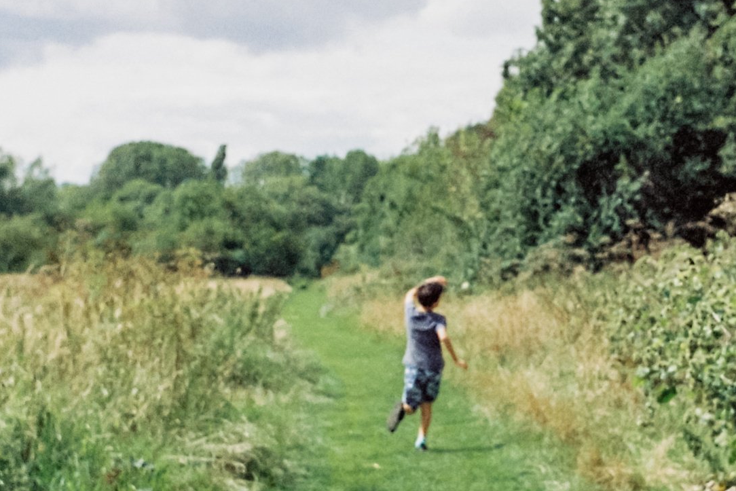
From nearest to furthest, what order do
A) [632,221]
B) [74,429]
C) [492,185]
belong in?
1. [74,429]
2. [632,221]
3. [492,185]

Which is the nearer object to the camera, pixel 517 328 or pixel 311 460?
pixel 311 460

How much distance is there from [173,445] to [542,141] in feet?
55.1

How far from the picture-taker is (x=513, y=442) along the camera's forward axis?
34.9 feet

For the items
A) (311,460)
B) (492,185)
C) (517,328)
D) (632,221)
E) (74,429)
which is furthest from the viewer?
(492,185)

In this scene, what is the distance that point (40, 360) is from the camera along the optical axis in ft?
28.2

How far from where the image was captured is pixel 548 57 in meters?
33.3

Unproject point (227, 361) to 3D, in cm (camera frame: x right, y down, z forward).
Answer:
(-144, 121, 1206)

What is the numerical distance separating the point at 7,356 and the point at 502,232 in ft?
58.9

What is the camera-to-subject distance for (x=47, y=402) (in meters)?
7.18

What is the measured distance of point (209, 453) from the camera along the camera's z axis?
27.2 feet

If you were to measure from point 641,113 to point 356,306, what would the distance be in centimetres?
1254

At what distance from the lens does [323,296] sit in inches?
1778

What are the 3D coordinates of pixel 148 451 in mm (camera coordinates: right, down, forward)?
(-1400, 1323, 7498)

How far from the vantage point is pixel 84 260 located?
39.2 ft

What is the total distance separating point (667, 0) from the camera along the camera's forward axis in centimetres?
2764

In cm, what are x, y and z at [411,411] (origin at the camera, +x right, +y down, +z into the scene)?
(44, 168, 1165)

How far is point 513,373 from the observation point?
13402mm

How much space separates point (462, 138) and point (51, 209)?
20498 mm

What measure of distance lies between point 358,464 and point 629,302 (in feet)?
10.3

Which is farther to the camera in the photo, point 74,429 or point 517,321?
point 517,321

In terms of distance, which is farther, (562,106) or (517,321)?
(562,106)

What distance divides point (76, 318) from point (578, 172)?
15262mm
